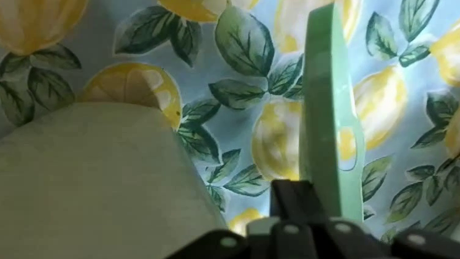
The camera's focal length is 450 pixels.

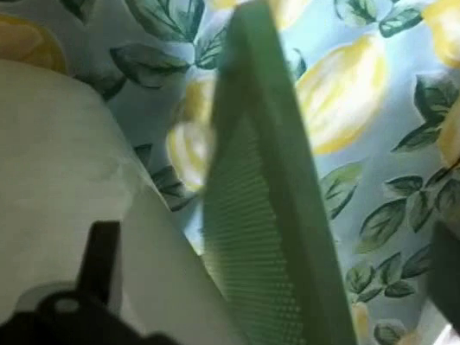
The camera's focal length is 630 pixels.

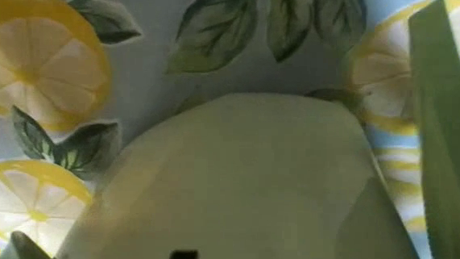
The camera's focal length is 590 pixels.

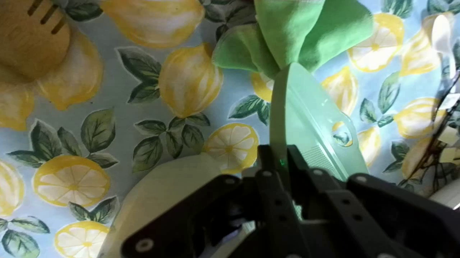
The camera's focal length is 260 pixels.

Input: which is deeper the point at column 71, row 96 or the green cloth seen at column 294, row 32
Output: I'd go with the point at column 71, row 96.
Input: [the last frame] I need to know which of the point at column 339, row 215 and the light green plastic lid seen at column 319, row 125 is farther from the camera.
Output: The light green plastic lid seen at column 319, row 125 is further away.
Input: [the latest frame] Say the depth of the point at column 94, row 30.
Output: Depth: 25.2 cm.
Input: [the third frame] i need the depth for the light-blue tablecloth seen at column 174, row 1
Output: About 28.1 cm from the camera.
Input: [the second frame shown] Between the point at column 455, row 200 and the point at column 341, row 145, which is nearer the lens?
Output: The point at column 341, row 145 is the nearer one.
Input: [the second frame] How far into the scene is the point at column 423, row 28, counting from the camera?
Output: 37.9 cm.
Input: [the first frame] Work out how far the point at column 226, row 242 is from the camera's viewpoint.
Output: 11.7 cm, roughly.
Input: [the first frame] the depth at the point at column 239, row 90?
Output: Approximately 33.7 cm.
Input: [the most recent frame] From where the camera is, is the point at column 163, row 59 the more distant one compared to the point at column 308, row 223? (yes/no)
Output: yes
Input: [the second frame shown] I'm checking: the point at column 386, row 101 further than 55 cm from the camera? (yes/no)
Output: no
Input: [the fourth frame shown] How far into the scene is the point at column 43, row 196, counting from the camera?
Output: I'd estimate 31.8 cm.
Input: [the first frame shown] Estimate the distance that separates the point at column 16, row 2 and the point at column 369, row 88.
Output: Approximately 26.2 cm.
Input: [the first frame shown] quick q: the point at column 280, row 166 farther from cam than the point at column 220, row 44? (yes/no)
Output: yes
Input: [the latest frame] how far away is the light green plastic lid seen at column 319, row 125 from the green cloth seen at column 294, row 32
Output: Roughly 8.8 cm.
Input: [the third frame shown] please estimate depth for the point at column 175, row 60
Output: I'd say 29.7 cm.
